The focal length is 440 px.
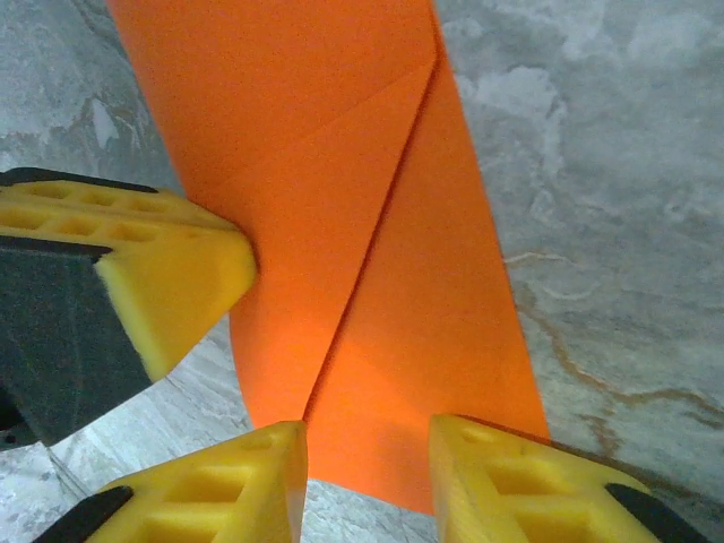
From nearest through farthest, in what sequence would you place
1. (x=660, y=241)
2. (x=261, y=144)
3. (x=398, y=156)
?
(x=660, y=241)
(x=398, y=156)
(x=261, y=144)

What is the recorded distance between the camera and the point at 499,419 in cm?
8.7

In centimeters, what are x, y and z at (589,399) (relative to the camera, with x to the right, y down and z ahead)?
(3.8, 2.2, 7.4)

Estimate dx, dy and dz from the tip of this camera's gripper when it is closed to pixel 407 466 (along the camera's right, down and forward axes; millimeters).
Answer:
(10, 13, 17)

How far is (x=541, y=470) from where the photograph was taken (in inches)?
2.78

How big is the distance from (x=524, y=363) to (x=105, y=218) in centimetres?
10.2

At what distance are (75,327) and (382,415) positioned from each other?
74mm

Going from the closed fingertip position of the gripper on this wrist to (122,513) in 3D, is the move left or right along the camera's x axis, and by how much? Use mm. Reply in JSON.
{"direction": "left", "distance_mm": 34}

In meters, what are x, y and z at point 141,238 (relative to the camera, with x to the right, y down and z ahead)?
(-0.056, -0.009, 0.112)

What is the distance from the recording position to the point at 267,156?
0.110m

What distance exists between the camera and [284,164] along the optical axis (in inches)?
4.20

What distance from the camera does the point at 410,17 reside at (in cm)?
7.5

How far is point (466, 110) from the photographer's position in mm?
73

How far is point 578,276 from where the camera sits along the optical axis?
0.069 m

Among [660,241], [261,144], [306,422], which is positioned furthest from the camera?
[306,422]

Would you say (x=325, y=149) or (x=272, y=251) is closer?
(x=325, y=149)

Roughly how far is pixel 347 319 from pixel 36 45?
0.198 m

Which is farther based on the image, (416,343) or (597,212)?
(416,343)

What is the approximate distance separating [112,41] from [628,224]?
0.538 feet

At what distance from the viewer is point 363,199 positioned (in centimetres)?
9.3

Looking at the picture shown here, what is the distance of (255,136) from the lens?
0.111 m

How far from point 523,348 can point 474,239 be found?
0.071ft

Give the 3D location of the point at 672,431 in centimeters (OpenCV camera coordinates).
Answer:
(4.7, 2.4, 6.7)

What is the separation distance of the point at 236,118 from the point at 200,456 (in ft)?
0.265

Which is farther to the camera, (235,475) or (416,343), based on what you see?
(416,343)

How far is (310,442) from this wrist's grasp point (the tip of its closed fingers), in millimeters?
48

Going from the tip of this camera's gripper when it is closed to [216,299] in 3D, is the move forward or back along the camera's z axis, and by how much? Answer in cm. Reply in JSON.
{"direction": "forward", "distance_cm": 2.3}
